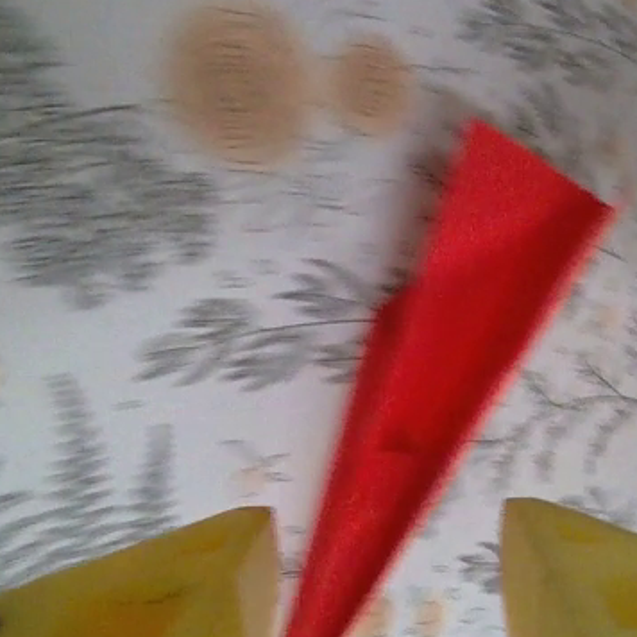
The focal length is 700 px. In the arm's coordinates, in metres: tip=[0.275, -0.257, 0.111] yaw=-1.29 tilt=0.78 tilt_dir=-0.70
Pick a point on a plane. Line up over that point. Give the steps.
Plane: at (450, 335)
Spot straight below the gripper: (136, 413)
Offset right in the image: about 0.092 m
Offset up in the image: about 0.012 m
Image right, in the arm's axes = (cos(yaw), sin(yaw)) = (cos(-1.29), sin(-1.29)) = (0.277, -0.961)
Image up, in the arm's axes = (-sin(yaw), cos(yaw)) = (0.961, 0.277)
Move = offset right * image right + offset up * image up = 0.092 * (0.277, -0.961) + 0.012 * (0.961, 0.277) = (0.037, -0.085) m
New position = tip + move = (0.275, -0.257) + (0.037, -0.085) = (0.312, -0.342) m
Length of the move = sqrt(0.037^2 + (-0.085)^2) = 0.093 m
Lined up to begin with (within 0.02 m)? 0.093 >= 0.02, so no
